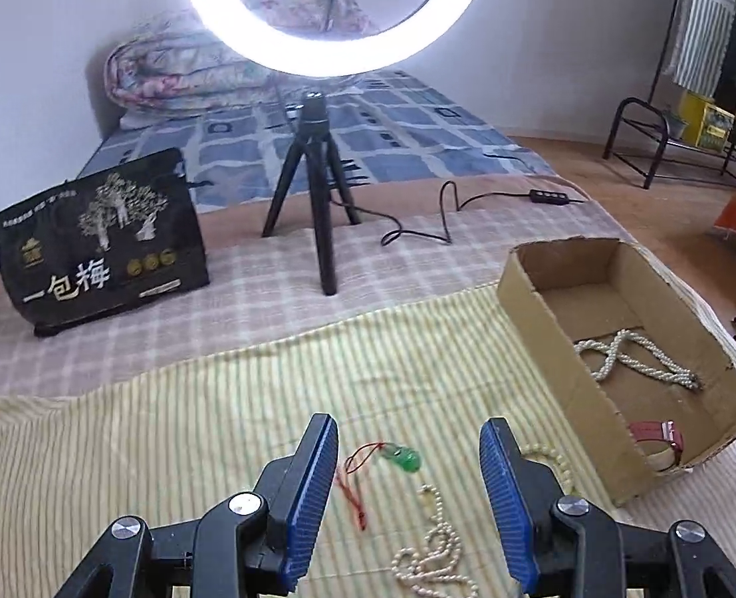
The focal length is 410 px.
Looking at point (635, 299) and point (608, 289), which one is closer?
point (635, 299)

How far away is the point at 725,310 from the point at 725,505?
107.3cm

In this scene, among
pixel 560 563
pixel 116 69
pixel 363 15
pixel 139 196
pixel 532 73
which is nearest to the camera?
pixel 560 563

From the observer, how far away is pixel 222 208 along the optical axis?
0.56 m

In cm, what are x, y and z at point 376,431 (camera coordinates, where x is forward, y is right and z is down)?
(29.9, 0.6, 10.0)

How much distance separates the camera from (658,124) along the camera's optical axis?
1.56 metres

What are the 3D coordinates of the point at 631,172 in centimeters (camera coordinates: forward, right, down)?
(163.9, 127.2, -64.5)

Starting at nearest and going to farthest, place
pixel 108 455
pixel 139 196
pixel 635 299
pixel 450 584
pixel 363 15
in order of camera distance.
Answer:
pixel 450 584 < pixel 108 455 < pixel 139 196 < pixel 635 299 < pixel 363 15

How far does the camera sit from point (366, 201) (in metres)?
0.56

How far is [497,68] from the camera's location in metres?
1.55

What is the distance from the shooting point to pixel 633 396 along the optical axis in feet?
1.03

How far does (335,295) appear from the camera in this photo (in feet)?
1.36

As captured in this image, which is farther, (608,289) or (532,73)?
(532,73)

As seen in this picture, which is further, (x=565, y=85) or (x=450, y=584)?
(x=565, y=85)

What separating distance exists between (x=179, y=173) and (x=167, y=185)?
0.02m

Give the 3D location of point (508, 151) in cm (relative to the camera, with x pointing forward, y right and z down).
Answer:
(79.6, 29.2, -31.7)

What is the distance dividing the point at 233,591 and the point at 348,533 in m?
0.21

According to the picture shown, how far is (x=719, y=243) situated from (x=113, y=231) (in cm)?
192.8

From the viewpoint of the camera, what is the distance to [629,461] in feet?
0.74

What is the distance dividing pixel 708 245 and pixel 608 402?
155.6cm

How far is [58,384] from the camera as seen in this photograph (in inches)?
12.12

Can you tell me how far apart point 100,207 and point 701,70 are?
2317 mm

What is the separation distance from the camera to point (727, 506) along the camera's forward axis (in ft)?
0.72
